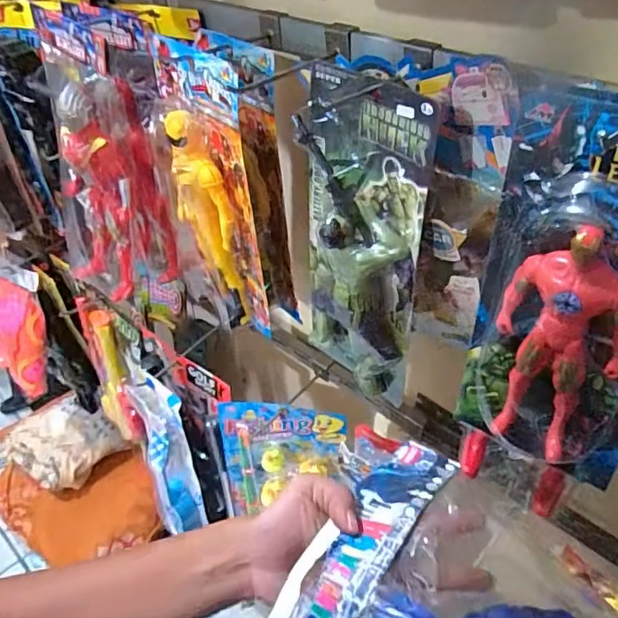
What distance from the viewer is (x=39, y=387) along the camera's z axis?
1181 millimetres

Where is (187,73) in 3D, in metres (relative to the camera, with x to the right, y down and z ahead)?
(-0.126, -0.251, 0.565)

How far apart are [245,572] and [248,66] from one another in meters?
0.464

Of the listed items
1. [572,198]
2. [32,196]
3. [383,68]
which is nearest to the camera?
[572,198]

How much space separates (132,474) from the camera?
1.464m

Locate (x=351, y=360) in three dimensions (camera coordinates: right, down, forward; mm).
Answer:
(59, 65, 703)

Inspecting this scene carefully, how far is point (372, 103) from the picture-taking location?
463mm

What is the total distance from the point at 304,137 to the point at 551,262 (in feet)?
0.826

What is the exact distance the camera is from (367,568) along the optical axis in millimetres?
337

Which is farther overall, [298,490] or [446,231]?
[446,231]

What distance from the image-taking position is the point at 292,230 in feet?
2.896

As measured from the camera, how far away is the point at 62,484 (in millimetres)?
1375

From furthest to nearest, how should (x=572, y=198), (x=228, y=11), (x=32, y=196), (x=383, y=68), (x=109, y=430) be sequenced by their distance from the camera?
1. (x=109, y=430)
2. (x=32, y=196)
3. (x=228, y=11)
4. (x=383, y=68)
5. (x=572, y=198)

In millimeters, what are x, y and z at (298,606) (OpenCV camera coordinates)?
(-4, 175, 338)

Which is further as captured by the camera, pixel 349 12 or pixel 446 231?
pixel 349 12

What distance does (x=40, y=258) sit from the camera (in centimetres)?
113.8

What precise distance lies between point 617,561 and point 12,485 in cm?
141.4

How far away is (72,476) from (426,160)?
1.248 metres

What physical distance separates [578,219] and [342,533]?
10.27 inches

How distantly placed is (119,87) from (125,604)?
0.603m

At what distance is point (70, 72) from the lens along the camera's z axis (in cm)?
78.0

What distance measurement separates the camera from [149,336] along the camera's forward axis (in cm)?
93.7

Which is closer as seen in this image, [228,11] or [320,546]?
[320,546]
